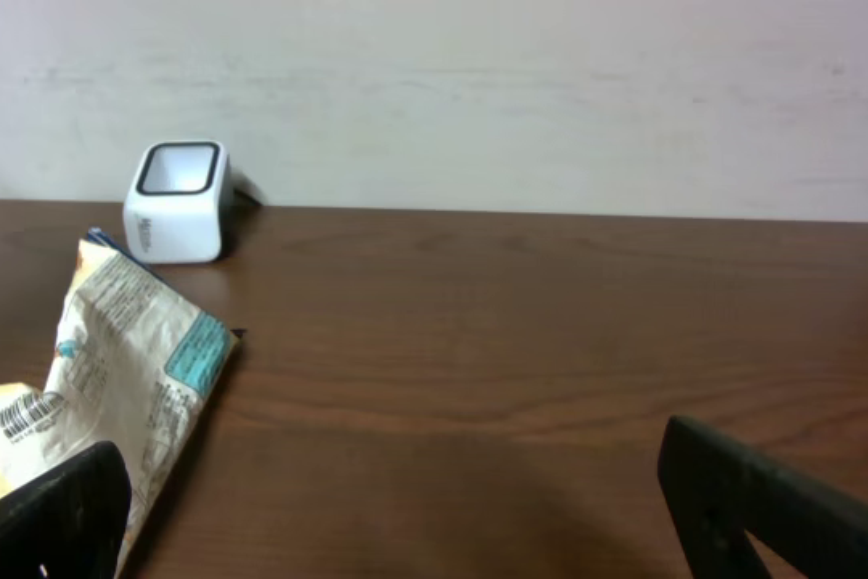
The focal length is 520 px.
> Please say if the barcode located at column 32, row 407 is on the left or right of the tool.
Left
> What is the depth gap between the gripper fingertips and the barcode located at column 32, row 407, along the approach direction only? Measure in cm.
9.7 centimeters
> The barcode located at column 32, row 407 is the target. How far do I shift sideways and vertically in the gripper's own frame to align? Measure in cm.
Left by 14.0 centimeters and down by 6.0 centimeters
